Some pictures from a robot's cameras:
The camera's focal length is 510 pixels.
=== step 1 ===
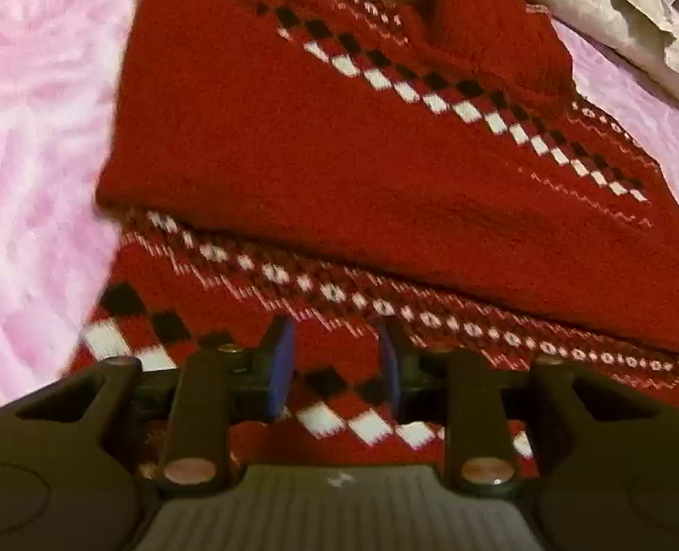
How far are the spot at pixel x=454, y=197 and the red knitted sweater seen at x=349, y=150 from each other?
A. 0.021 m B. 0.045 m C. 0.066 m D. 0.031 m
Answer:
C. 0.066 m
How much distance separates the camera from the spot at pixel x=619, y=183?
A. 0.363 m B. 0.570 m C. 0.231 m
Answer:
A. 0.363 m
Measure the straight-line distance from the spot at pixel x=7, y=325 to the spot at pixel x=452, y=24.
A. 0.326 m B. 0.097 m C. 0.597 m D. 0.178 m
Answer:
A. 0.326 m
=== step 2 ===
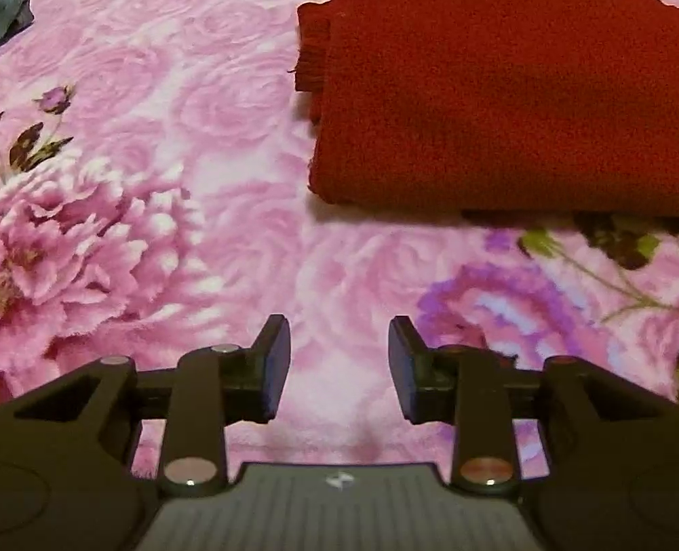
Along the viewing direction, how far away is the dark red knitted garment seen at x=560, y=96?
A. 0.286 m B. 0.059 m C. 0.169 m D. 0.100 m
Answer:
A. 0.286 m
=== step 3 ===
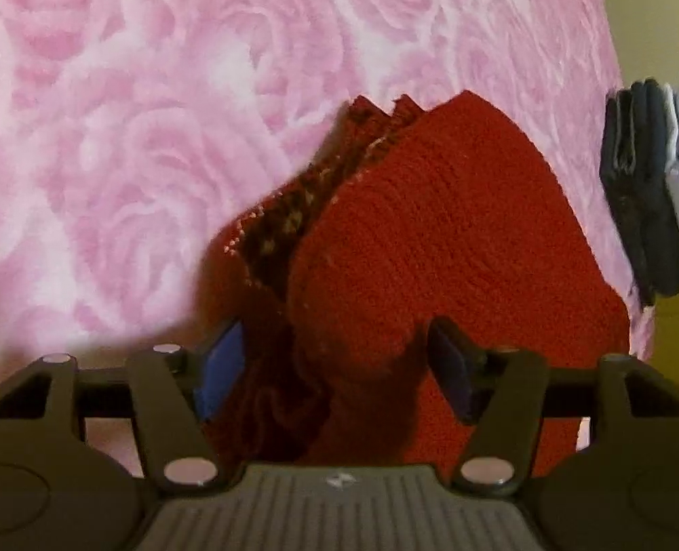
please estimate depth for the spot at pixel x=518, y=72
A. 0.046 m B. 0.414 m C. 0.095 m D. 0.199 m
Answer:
B. 0.414 m
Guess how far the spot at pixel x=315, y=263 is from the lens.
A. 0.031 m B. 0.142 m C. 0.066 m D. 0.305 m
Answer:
B. 0.142 m
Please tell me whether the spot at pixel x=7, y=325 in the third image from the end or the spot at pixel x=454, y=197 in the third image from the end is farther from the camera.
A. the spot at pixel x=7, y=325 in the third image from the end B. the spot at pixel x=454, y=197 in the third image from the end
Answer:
B. the spot at pixel x=454, y=197 in the third image from the end
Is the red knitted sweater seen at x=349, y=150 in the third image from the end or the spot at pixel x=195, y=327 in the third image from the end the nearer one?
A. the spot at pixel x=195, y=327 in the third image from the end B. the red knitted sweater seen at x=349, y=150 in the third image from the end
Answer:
A. the spot at pixel x=195, y=327 in the third image from the end
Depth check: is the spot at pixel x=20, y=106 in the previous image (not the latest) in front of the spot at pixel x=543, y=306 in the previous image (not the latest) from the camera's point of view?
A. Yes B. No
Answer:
B. No
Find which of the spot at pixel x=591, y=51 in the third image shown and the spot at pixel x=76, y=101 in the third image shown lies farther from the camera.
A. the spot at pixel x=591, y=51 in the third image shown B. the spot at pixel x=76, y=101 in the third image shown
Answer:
A. the spot at pixel x=591, y=51 in the third image shown
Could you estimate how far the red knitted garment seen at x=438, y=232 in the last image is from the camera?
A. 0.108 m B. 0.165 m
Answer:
B. 0.165 m
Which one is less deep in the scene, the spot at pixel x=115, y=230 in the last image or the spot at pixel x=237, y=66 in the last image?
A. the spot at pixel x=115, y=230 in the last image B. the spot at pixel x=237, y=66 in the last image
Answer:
A. the spot at pixel x=115, y=230 in the last image
